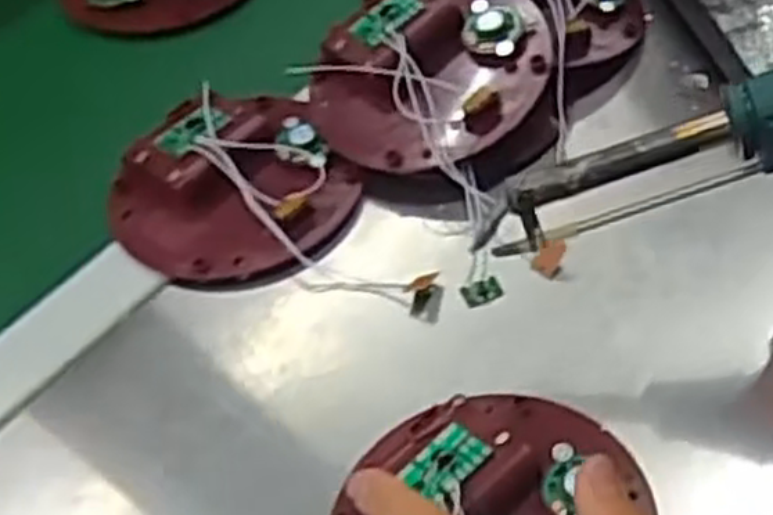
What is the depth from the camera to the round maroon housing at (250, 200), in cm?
50.1
